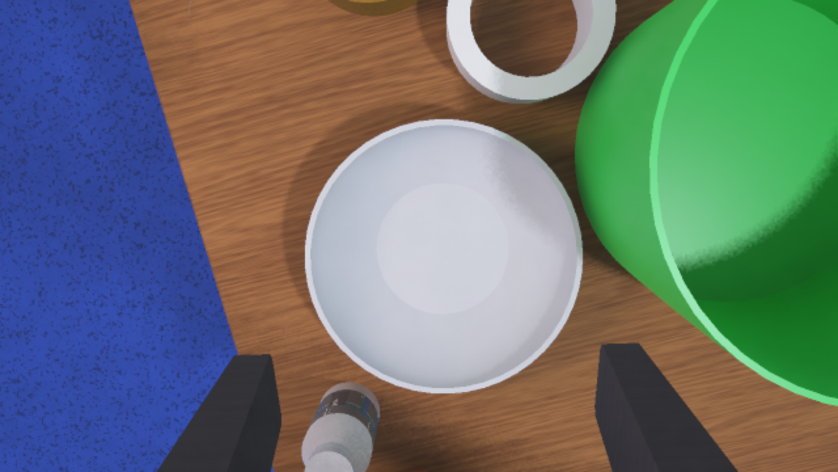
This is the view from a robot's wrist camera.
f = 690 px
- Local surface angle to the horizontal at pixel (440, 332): 36 deg
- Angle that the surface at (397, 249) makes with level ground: 0 deg
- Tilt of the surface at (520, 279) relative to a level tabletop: 36 deg
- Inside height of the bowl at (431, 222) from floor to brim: 1.7 inches
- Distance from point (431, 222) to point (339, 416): 5.7 inches
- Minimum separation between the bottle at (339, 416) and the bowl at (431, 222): 1.1 inches
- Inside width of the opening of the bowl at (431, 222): 6.8 inches
